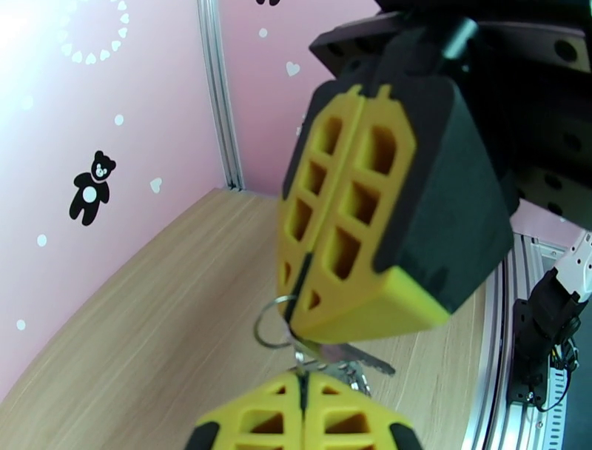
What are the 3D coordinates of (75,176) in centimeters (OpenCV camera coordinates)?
(-44.0, -10.6, 46.3)

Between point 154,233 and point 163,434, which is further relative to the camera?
point 154,233

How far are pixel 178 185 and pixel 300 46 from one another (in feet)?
1.454

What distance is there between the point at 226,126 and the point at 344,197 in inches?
31.80

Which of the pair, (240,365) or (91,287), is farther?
(91,287)

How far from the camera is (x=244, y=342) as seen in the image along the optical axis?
43.5 centimetres

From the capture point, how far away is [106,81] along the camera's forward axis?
46.8cm

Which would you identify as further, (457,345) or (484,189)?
(457,345)

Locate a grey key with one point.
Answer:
(354, 356)

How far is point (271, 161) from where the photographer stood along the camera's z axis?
2.662 feet

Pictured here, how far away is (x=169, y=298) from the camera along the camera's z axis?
1.685ft

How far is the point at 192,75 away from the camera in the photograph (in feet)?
2.212

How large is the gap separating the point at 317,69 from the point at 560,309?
2.090 ft

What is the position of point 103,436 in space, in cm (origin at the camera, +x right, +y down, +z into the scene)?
(-28.9, 29.5, 28.9)

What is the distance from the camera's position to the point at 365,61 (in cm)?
7.4

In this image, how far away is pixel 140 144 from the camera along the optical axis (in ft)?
1.959

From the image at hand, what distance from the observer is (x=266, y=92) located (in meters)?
0.703

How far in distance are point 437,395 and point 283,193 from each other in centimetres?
37.4
